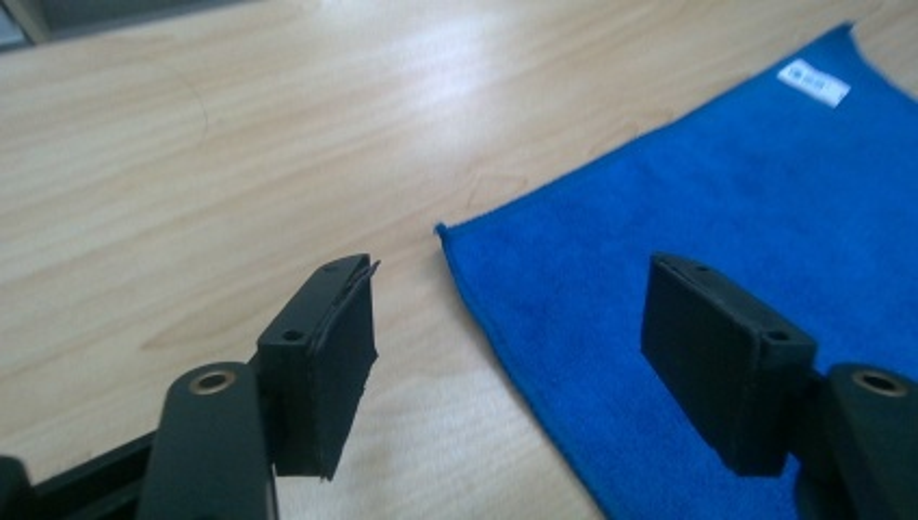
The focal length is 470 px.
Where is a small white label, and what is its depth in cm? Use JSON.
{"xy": [812, 83], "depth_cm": 27.2}
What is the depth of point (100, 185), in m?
0.18
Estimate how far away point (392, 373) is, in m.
0.15
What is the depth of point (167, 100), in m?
0.21
